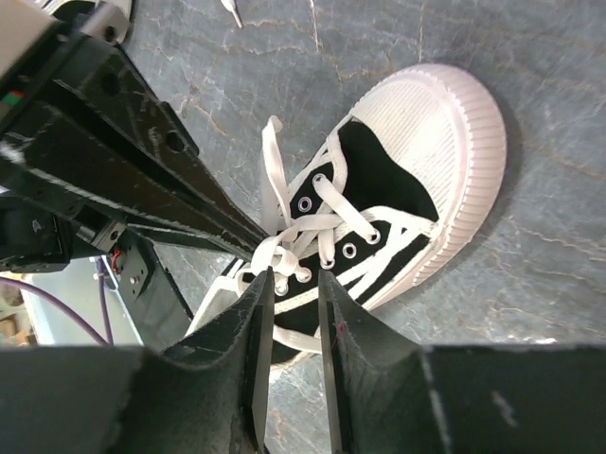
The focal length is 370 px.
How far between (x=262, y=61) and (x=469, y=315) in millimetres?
241

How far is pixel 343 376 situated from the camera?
0.087m

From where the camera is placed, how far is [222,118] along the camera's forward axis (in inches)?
13.35

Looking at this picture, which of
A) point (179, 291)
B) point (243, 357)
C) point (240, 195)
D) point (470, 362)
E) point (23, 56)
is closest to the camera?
point (470, 362)

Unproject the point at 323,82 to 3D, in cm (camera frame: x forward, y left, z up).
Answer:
(26.2, -1.6, 10.3)

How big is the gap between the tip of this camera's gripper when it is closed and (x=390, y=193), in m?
0.076

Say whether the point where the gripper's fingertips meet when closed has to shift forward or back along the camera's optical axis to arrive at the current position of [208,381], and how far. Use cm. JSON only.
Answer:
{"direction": "back", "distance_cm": 9.7}

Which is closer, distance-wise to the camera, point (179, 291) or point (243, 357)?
point (243, 357)

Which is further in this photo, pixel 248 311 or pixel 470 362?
pixel 248 311

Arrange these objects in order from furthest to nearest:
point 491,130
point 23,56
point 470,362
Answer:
point 491,130, point 23,56, point 470,362

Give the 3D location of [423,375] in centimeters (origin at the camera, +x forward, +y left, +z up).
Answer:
(4.0, -1.3, -1.6)

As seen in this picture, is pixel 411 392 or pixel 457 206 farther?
pixel 457 206

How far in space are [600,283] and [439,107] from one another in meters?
0.111

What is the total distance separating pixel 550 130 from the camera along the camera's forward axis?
6.97 inches

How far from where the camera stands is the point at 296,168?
28.5 cm

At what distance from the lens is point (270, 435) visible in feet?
1.109

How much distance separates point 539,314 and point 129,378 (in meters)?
0.208

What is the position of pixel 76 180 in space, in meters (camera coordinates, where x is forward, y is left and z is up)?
(0.132, 0.081, 0.017)

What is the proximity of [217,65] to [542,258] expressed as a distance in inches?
11.75

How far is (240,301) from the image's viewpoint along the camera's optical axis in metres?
0.109

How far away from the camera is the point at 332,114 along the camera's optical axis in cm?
25.9

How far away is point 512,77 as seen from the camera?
0.608 ft

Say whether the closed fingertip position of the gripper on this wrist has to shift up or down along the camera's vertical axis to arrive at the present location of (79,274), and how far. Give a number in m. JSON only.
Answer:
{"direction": "down", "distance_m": 0.059}

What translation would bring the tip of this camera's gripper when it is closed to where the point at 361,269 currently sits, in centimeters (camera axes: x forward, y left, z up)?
(5.2, -3.4, -0.2)

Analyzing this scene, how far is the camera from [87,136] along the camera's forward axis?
0.131m

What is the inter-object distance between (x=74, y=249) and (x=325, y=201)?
14.70 inches

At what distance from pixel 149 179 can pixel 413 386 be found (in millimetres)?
138
